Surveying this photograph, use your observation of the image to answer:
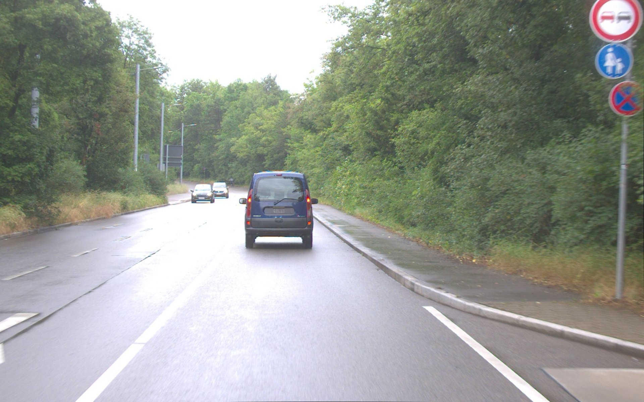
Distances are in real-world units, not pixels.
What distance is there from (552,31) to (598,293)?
7929 mm

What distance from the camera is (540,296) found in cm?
1455

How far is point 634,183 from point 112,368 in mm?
8701

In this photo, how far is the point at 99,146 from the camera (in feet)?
172

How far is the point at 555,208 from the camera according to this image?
19.0 meters

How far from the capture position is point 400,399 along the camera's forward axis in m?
8.33

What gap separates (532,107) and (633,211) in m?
4.41

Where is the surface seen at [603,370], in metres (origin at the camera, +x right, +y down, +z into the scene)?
(2.41, 1.46, 9.77)

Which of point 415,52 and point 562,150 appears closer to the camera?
point 562,150

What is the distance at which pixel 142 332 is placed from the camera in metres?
11.9

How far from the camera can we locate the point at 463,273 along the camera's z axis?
1802cm

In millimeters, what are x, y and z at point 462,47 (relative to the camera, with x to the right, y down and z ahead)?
(3241, -3376, 26129)

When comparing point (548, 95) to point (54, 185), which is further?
point (54, 185)

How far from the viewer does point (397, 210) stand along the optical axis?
41.3 m

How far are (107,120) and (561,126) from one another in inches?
1401

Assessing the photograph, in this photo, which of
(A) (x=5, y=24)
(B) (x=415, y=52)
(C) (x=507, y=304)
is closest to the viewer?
(C) (x=507, y=304)

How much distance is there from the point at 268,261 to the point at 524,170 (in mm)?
5226

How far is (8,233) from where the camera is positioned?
30.6 m

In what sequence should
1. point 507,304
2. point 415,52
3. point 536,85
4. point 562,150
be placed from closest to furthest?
point 507,304, point 562,150, point 536,85, point 415,52

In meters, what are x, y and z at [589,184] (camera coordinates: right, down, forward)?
(4.07, -0.19, 17.31)

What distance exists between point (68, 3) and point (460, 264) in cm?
1853

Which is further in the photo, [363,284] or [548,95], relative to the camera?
[548,95]

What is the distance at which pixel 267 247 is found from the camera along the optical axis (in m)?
27.4
